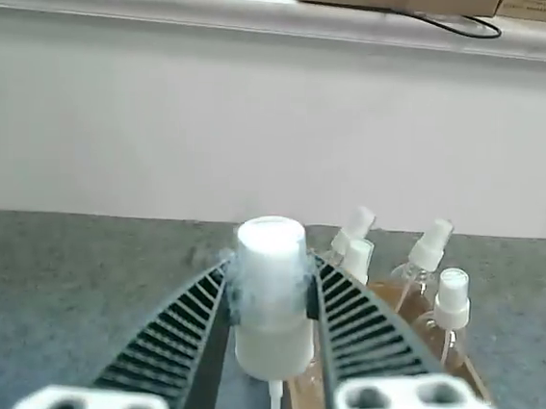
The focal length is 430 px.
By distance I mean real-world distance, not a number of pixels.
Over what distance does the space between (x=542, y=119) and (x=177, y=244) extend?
446 mm

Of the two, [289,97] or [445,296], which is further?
[289,97]

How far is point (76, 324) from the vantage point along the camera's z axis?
1.273 feet

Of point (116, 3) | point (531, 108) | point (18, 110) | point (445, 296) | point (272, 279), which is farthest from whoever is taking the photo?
point (531, 108)

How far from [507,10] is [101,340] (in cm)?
52.5

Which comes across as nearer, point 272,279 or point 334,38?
point 272,279

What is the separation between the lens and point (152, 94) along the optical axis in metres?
0.46

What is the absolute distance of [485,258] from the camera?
54.5 cm

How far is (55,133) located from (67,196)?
0.08m

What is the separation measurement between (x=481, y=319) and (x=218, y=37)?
39.4 centimetres

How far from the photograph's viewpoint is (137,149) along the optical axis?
0.49 meters

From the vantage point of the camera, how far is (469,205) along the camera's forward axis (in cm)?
56.8

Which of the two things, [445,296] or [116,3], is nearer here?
[445,296]

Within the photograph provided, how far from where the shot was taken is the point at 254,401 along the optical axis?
34.9cm

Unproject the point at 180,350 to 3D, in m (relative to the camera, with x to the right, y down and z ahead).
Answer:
(-0.020, 0.032, 0.094)

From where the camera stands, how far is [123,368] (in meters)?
0.09

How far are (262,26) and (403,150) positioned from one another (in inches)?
8.68

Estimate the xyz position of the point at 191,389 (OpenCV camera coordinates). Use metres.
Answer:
(-0.016, 0.036, 0.084)

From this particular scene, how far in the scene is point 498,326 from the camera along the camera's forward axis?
0.45 meters

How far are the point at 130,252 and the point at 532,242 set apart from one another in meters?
0.51

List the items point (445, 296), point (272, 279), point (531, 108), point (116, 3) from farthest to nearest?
1. point (531, 108)
2. point (116, 3)
3. point (445, 296)
4. point (272, 279)

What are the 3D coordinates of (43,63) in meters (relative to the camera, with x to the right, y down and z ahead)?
(-0.231, -0.142, 0.434)

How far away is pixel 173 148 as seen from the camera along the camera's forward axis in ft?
1.61
